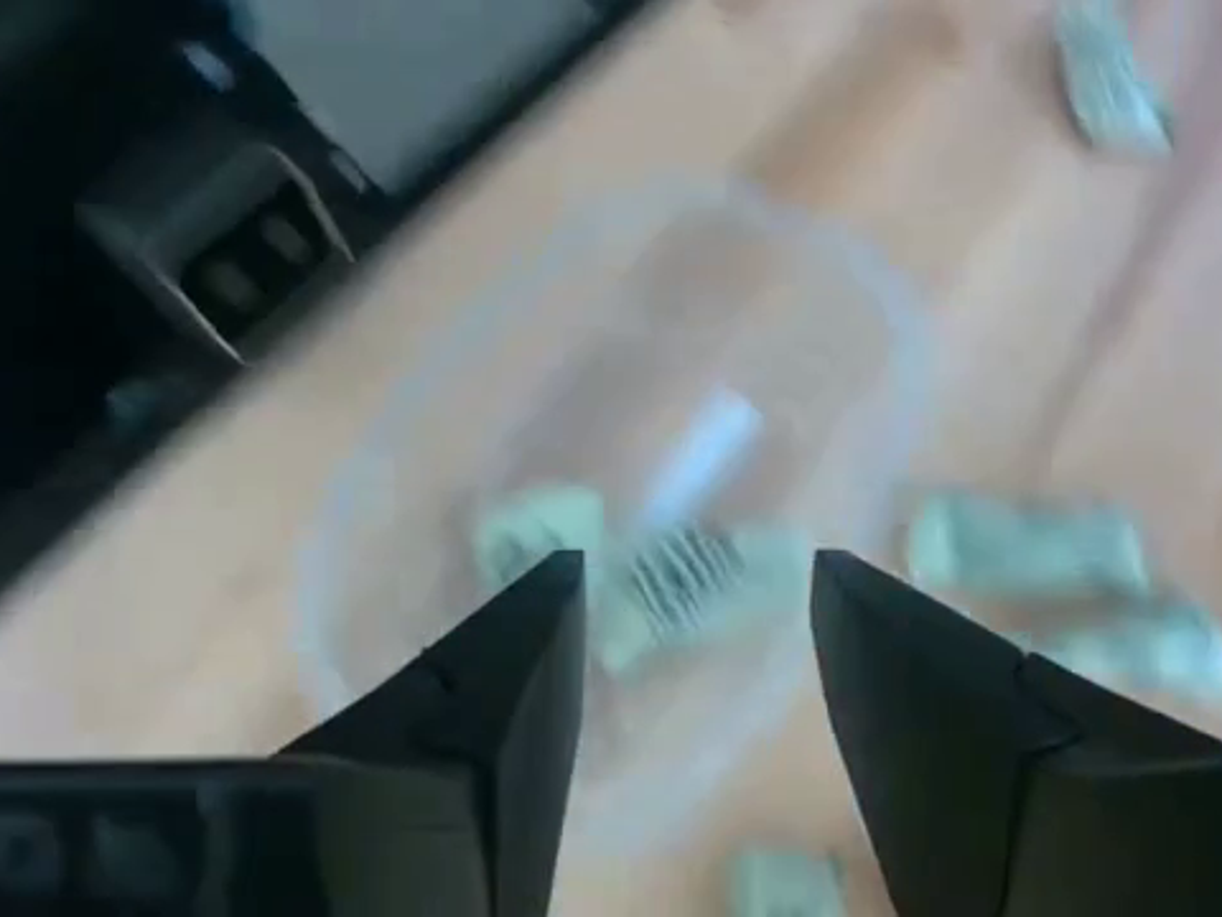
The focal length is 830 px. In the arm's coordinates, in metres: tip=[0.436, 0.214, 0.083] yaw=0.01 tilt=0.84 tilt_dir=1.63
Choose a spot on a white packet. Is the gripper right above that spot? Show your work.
White packet: pixel (701, 584)
Spot straight below the gripper: (704, 718)
Gap right in the picture ≈ 0.000 m
Gap up in the picture ≈ 0.028 m
Picture right, in the arm's axes = (cos(yaw), sin(yaw)) = (cos(0.01), sin(0.01)) = (1.000, 0.010)
Picture up, in the arm's axes = (-sin(yaw), cos(yaw)) = (-0.010, 1.000)
Move = gap right × picture right + gap up × picture up = 0.000 × (1.000, 0.010) + 0.028 × (-0.010, 1.000) = (0.000, 0.028) m
New position = tip + move = (0.436, 0.214) + (0.000, 0.028) = (0.436, 0.242) m
Length of the move = √(0.000² + 0.028²) = 0.028 m
Lined up (within 0.02 m)? 0.028 ≥ 0.02, so no
